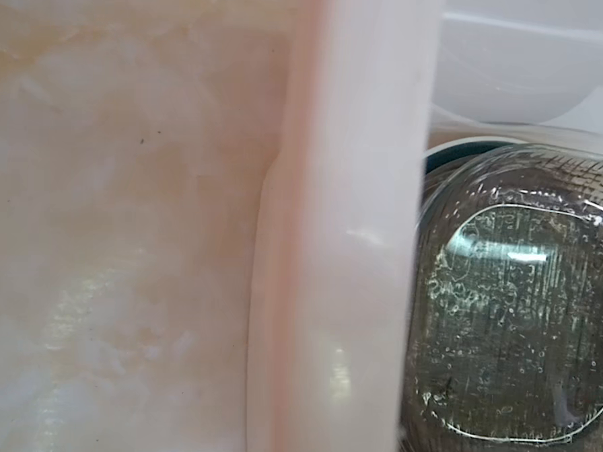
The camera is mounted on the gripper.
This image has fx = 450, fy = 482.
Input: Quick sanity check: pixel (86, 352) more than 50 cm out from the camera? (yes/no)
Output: No.
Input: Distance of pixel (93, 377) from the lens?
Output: 20.6 cm.
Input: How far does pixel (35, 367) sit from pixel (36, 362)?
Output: 0.2 cm.
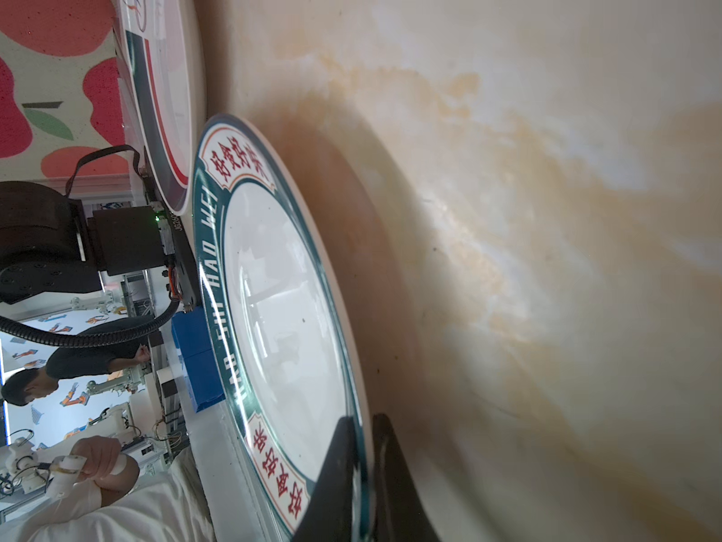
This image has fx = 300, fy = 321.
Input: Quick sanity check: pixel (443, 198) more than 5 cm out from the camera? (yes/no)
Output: Yes.
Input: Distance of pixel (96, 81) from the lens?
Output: 45.9 cm.
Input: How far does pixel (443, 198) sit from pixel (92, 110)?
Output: 66.6 cm.
